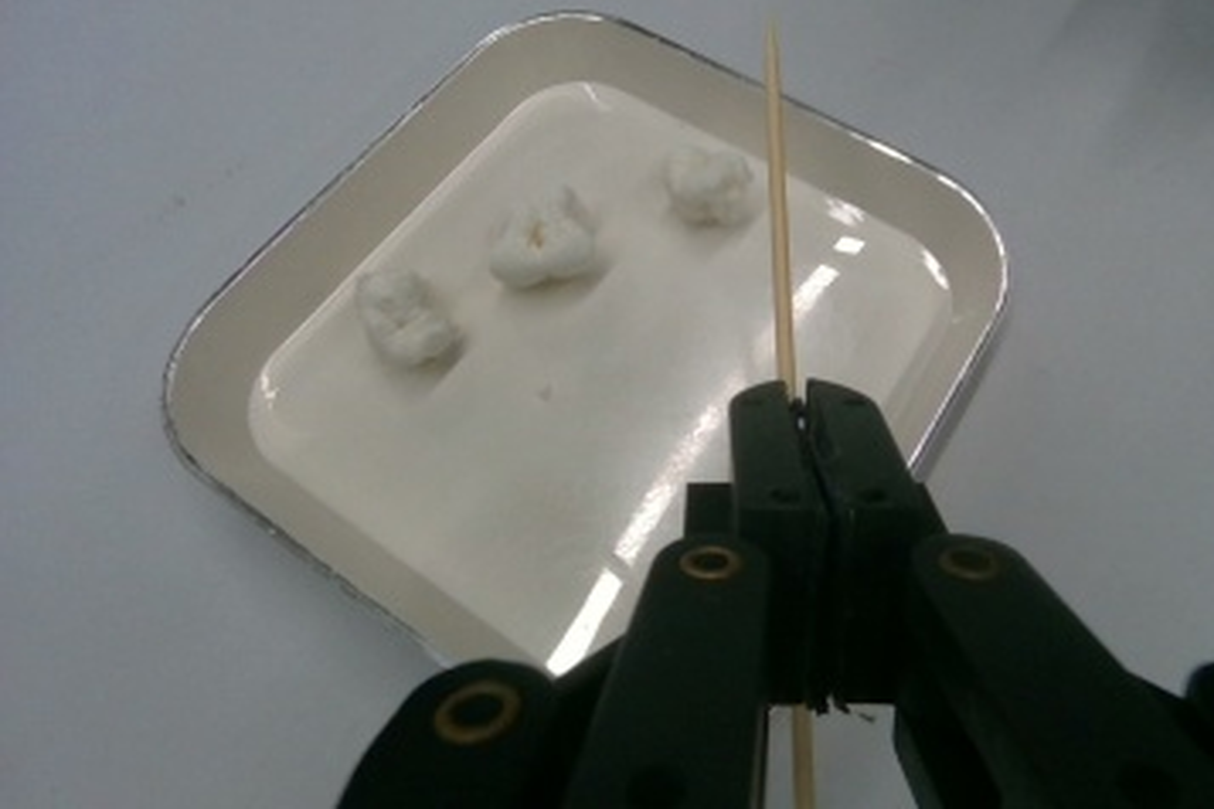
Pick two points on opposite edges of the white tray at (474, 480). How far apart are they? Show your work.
Real size ≈ 15.0 cm
Edges: (335, 571), (715, 66)
Size in pixels = √((715 - 335)² + (571 - 66)²) = 632 px
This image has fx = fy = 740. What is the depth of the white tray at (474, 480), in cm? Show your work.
Depth = focal length × real size / size in pixels = 740 × 15.0 / 632 = 17.6 cm
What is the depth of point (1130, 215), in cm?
19.6
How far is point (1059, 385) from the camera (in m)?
0.177
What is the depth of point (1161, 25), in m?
0.223
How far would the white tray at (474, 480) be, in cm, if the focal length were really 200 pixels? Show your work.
Depth = focal length × real size / size in pixels = 200 × 15.0 / 632 = 4.7 cm
